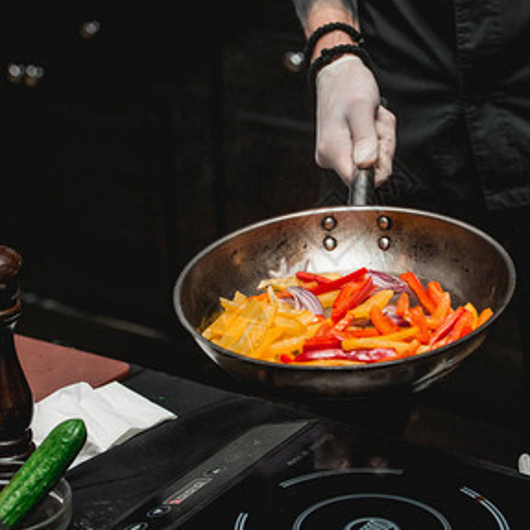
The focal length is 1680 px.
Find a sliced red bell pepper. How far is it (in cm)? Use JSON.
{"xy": [348, 355], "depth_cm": 136.0}
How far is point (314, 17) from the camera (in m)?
1.779
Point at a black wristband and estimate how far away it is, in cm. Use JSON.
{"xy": [335, 56], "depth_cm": 168.3}
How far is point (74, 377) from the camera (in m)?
1.584
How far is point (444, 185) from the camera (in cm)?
183.0
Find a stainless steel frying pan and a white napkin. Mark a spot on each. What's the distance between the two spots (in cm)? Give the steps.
Stainless steel frying pan: pixel (344, 253), depth ≈ 155.8 cm
White napkin: pixel (98, 414), depth ≈ 147.8 cm
Gap in the image plane ≈ 25.9 cm
Depth gap = 155.8 − 147.8 = 8.0 cm
Straight-line distance = √(gap in the image plane² + depth gap²) = √(25.9² + 8.0²) = 27.1 cm
